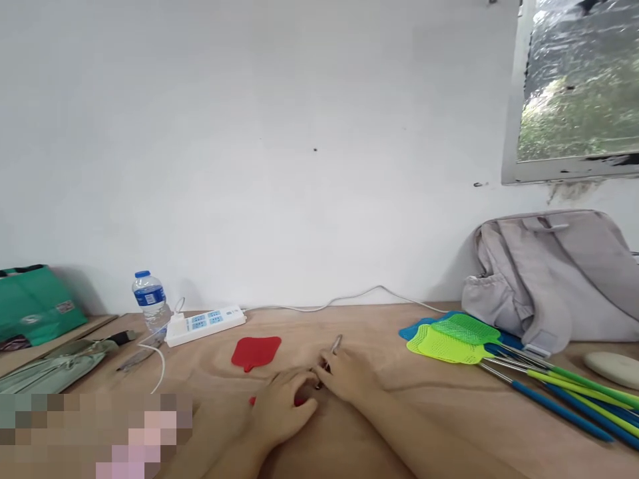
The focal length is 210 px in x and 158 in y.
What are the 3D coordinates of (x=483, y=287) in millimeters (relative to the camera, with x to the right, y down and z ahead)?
(375, 148, 526)

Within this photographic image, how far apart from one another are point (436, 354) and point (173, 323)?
613mm

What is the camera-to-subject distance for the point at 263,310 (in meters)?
0.642

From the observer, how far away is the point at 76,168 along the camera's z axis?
2.073 feet

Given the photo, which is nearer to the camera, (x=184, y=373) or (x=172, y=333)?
(x=184, y=373)

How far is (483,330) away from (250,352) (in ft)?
1.691

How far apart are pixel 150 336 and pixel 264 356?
1.101 feet

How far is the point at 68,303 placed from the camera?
1.996ft

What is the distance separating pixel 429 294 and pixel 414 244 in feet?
0.705

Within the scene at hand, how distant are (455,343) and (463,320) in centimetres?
9.8

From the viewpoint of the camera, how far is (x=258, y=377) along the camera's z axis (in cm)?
39.3

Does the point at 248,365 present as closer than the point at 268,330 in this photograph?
Yes

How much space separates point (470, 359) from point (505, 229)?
413mm

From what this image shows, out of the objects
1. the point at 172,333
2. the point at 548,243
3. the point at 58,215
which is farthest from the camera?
the point at 58,215

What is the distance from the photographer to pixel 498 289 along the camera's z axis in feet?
1.692

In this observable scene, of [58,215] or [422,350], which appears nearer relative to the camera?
[422,350]

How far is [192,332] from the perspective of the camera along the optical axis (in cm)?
52.5

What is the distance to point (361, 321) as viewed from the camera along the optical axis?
23.12 inches

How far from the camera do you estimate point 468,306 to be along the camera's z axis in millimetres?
554

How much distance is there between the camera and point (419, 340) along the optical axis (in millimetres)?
490

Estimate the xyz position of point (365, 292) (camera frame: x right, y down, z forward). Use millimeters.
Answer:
(136, 214, 662)

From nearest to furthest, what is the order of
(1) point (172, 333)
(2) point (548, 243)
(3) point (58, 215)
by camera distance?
(1) point (172, 333)
(2) point (548, 243)
(3) point (58, 215)

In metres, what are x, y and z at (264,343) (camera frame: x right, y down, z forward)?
(-0.133, 0.330, 0.493)
